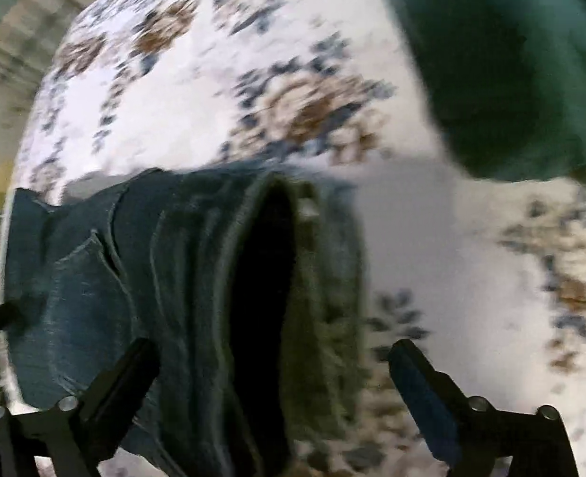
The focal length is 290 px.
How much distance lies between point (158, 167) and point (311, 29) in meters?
0.262

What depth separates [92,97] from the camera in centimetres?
40.7

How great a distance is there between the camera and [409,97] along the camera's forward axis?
262mm

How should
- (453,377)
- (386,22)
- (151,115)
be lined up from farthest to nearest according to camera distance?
(151,115) > (386,22) > (453,377)

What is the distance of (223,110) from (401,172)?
0.212 meters

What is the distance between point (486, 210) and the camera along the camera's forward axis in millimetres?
233

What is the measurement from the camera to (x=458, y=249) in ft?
0.777

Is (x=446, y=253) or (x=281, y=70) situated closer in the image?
(x=446, y=253)

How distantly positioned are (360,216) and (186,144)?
217 millimetres

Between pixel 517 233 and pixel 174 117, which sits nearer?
pixel 517 233

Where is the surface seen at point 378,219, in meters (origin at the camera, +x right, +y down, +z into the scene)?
(0.078, -0.018, 0.259)

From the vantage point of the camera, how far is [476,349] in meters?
0.219

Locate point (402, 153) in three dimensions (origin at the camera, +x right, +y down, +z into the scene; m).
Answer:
(0.106, -0.082, 0.260)

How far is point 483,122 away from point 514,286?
6.02 inches

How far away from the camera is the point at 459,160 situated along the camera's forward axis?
22.3 centimetres

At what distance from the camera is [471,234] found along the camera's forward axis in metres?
0.235

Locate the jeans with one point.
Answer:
[189,316]

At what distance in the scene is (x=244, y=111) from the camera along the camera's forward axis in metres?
0.307
